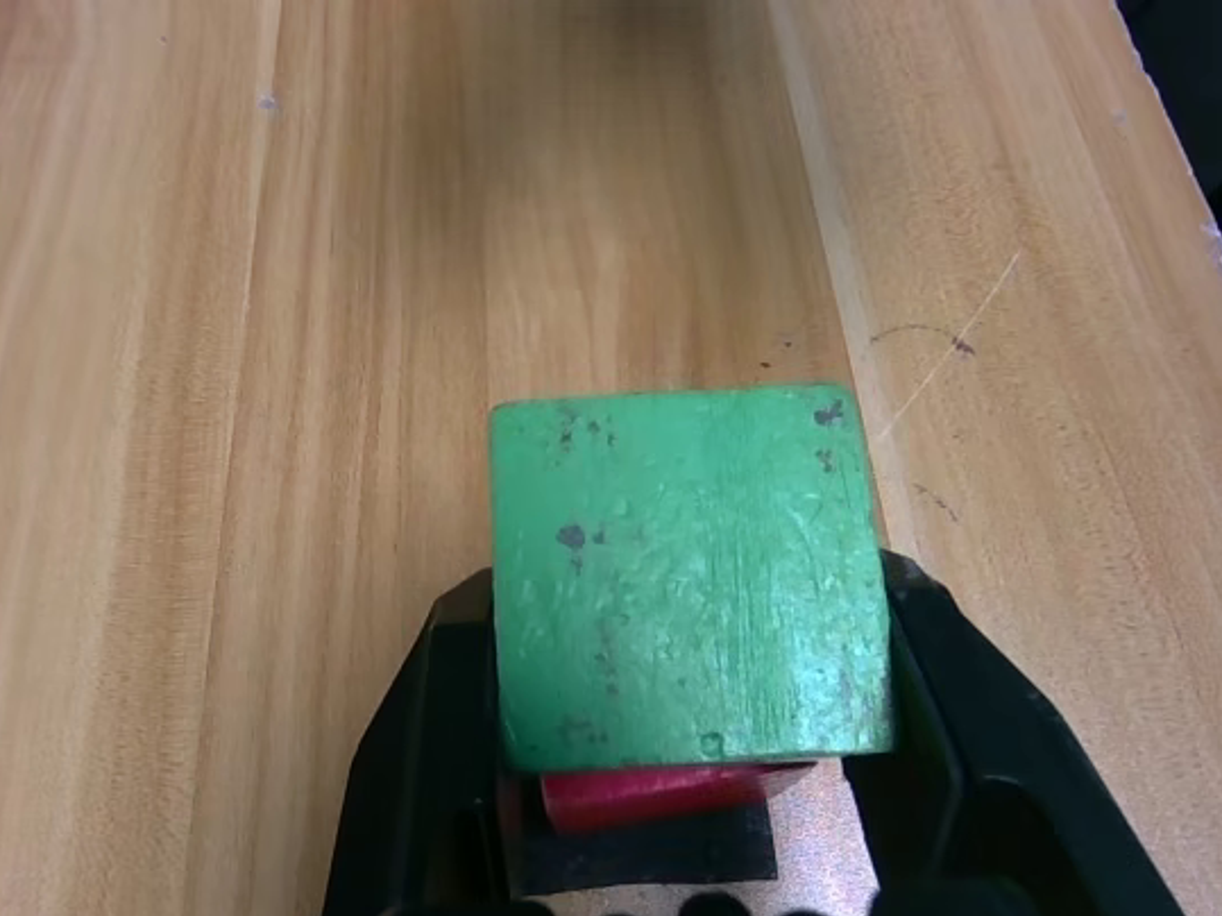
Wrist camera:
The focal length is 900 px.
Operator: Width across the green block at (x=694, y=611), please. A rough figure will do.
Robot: approx. 0.04 metres
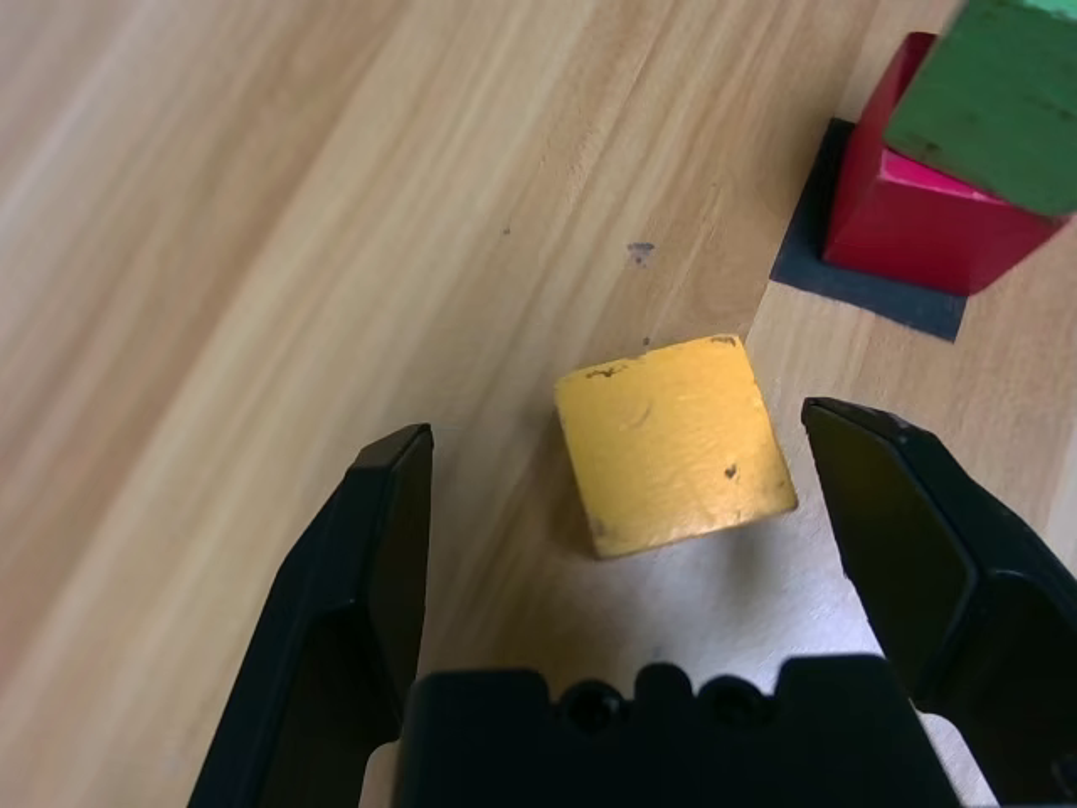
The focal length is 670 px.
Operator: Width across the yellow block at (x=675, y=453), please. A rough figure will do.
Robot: approx. 0.04 metres
